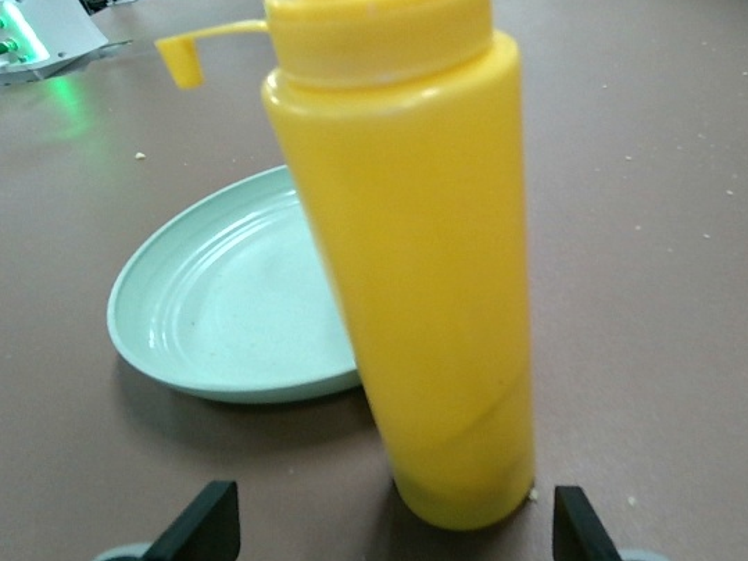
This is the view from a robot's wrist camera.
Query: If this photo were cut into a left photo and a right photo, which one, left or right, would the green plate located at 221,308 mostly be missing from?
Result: right
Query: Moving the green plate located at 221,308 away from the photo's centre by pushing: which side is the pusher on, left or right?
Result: right
